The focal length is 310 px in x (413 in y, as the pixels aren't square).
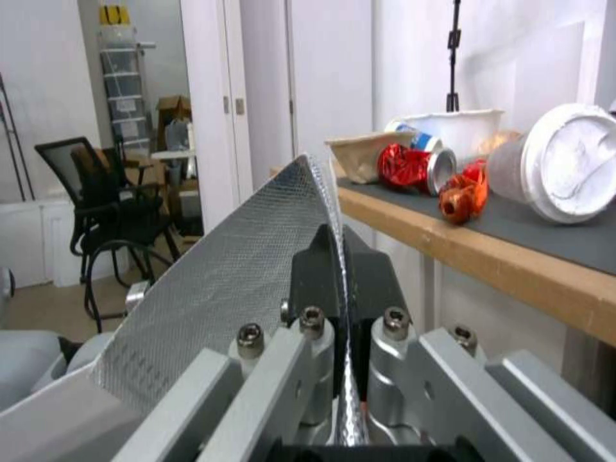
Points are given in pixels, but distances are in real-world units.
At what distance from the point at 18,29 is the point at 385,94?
283.9cm

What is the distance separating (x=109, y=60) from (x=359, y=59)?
278.2cm

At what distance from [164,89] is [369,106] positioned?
300.7cm

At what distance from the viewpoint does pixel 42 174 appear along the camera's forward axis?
247.5 cm

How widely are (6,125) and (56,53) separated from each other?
55.5cm

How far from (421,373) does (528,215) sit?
33.5cm

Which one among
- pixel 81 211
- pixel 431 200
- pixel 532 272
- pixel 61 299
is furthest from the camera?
pixel 61 299

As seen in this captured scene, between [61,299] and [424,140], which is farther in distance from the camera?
[61,299]

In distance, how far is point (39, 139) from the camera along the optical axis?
98.69 inches

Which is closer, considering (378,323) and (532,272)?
(378,323)

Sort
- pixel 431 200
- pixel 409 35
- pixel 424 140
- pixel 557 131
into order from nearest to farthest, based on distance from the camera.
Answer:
pixel 557 131, pixel 431 200, pixel 424 140, pixel 409 35

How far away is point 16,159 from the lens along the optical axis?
7.857 feet

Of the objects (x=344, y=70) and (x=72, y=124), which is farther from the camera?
(x=72, y=124)

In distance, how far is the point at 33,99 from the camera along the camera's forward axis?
246.4cm

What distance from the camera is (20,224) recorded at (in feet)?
7.126

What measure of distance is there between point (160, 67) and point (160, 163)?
1.377 m

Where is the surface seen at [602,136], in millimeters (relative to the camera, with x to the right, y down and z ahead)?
(267, -64, 283)

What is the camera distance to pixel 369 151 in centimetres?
54.3

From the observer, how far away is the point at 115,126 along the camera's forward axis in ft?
10.145

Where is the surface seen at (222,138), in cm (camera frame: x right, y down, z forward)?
(-30.9, -24.2, 109.7)

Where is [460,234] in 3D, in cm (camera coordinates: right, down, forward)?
(15.0, 0.3, 31.0)

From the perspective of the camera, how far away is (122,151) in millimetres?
3066

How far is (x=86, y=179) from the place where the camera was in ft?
5.905
